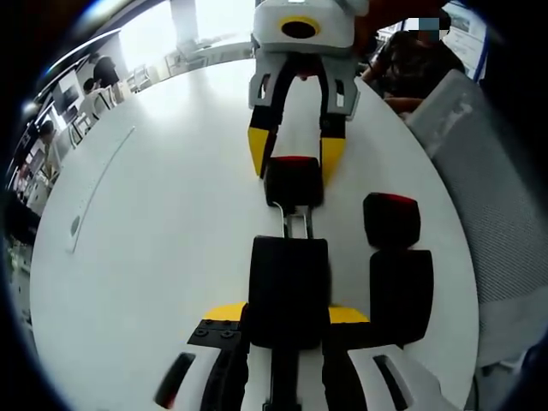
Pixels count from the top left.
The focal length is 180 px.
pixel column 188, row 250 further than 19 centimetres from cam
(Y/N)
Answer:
N
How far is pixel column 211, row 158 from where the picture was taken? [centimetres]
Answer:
Somewhere near 19 centimetres.
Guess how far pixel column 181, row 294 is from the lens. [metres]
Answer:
Roughly 0.12 metres.
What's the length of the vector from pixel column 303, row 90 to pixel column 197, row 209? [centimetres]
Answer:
Just about 30 centimetres.
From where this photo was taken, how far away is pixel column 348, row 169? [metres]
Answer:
Close to 0.18 metres.
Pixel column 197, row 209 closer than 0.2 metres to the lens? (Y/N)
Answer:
Y
